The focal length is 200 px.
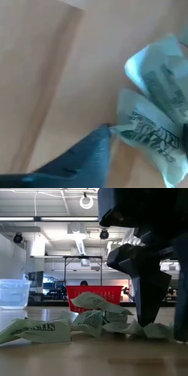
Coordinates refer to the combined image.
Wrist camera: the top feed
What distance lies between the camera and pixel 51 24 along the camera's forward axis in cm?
10.2

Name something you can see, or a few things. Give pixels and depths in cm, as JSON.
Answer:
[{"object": "crumpled sachet", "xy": [153, 141], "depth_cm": 8.9}]

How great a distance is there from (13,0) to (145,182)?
0.11 metres

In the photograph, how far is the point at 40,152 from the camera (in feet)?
0.36

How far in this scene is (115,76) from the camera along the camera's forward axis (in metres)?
0.10

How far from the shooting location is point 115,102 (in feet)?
0.33

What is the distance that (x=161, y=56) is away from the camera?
88mm

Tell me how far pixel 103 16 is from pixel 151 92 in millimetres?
43

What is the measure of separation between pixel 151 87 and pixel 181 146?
1.31 inches

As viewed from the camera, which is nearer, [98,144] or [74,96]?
[98,144]

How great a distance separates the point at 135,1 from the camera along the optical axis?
3.68 inches

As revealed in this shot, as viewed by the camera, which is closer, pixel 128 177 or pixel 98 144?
pixel 98 144

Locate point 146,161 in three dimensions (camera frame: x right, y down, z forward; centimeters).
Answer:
(2.7, 3.4, 9.7)

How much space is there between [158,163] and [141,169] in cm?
1.2

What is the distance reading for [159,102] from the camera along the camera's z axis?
0.09 meters

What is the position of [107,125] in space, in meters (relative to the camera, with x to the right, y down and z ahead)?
(0.007, 0.016, 0.102)

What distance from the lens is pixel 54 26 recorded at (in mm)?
102
